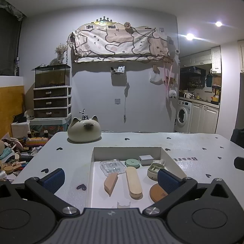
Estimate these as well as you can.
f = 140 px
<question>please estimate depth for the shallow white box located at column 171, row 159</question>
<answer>~443 millimeters</answer>
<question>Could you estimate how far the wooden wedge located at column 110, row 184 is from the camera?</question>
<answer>~351 millimeters</answer>
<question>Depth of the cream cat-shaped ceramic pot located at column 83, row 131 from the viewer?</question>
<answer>~648 millimeters</answer>
